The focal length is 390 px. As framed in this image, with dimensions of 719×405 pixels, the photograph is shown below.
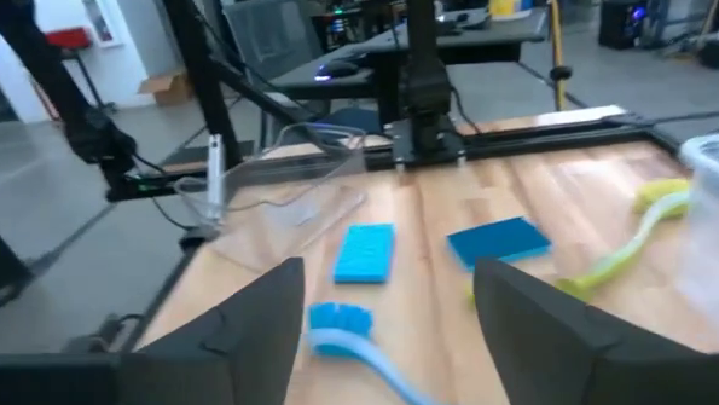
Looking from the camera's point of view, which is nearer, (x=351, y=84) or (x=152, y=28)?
(x=351, y=84)

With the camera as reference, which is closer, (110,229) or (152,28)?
(110,229)

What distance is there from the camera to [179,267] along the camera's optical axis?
0.55m

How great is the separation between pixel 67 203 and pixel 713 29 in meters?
5.70

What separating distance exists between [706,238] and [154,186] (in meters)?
0.83

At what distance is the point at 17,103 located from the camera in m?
4.49

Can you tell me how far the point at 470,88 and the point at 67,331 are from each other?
359.3 centimetres

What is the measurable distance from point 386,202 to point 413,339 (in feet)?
0.89

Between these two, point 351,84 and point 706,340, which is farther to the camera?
point 351,84

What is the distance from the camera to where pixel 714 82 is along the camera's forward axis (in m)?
3.06

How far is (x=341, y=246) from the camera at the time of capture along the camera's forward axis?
53.1 centimetres

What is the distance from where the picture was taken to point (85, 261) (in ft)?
7.17

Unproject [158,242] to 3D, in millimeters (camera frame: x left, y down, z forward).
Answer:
(1164, 232, 2248)

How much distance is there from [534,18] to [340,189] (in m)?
0.80

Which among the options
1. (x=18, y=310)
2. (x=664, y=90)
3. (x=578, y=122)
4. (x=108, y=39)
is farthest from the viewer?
(x=108, y=39)

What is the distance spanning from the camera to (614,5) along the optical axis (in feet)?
13.87

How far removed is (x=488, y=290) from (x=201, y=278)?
19.40 inches

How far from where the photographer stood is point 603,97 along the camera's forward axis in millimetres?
3183

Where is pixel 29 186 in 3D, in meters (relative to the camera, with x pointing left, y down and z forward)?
(2.893, -0.138, 3.369)

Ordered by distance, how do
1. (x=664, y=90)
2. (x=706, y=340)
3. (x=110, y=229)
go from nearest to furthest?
(x=706, y=340), (x=110, y=229), (x=664, y=90)

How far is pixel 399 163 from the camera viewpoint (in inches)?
27.04

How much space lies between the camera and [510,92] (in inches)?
140.10

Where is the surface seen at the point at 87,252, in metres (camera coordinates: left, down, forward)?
(1.606, 0.293, 2.273)
